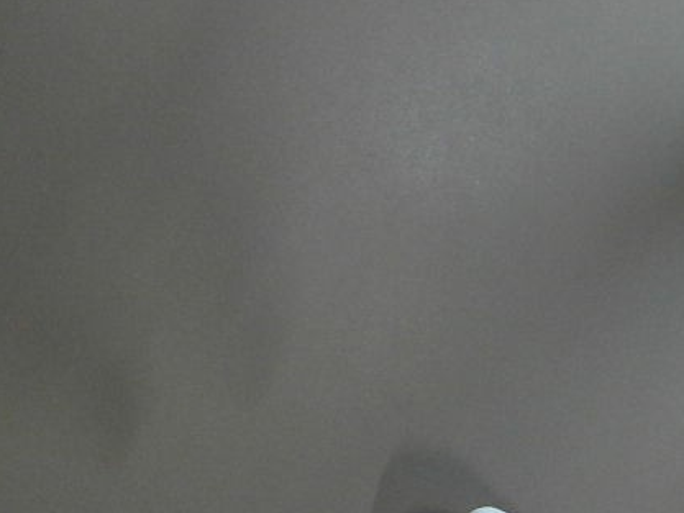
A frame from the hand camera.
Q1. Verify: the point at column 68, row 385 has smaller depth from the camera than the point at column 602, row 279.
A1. yep

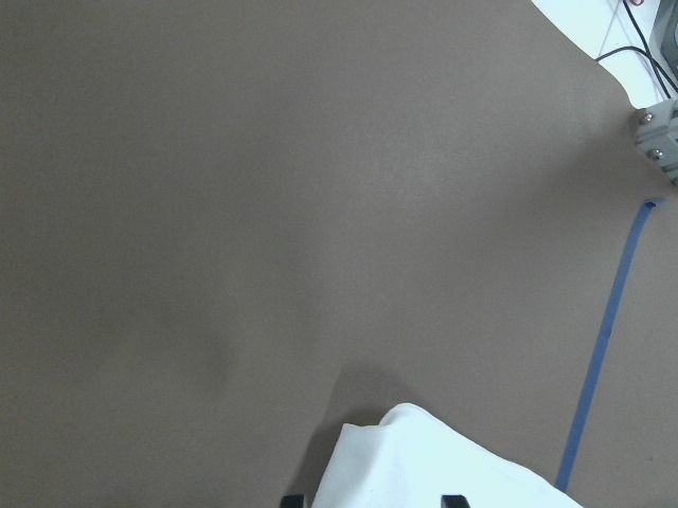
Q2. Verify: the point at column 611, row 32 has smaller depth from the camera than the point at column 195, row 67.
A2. nope

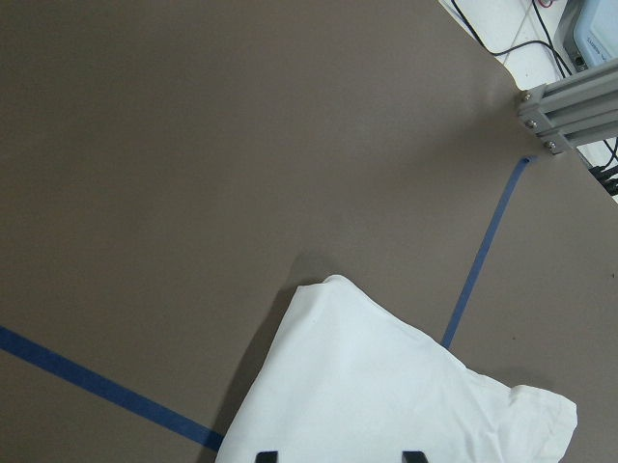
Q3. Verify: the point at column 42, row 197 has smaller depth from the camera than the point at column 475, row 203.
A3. yep

